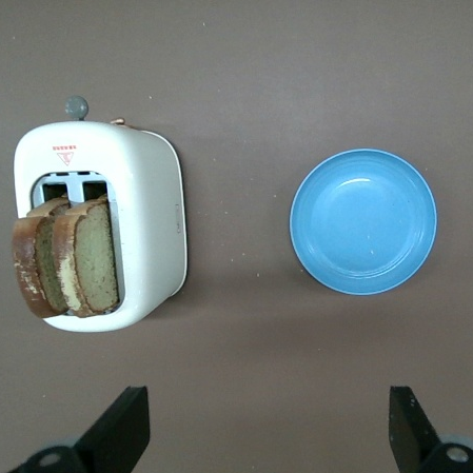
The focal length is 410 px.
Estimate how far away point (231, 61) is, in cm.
54.3
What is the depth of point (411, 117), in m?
0.552
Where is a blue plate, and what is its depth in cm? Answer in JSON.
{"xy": [363, 204], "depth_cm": 56.2}
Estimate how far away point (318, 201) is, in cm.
56.0
